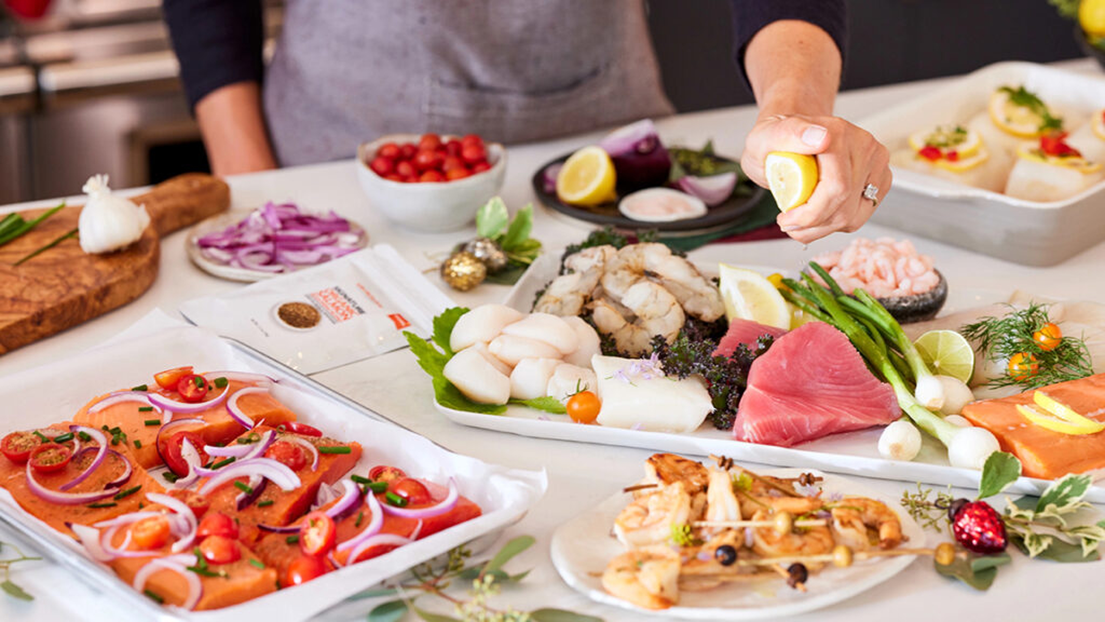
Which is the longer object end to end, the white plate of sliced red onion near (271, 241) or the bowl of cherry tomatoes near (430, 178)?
The white plate of sliced red onion, I'd say.
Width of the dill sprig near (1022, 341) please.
I'd put it at 0.2 ft.
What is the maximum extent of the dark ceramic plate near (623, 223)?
Somewhere around 0.7 ft.
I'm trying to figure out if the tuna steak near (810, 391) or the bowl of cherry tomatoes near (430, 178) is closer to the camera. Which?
It looks like the tuna steak is nearer.
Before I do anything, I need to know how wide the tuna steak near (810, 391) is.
0.4 ft wide.
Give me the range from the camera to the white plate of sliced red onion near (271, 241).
It's about 5.0 ft away.
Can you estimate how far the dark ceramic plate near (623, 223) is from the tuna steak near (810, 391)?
It's about 1.3 ft.
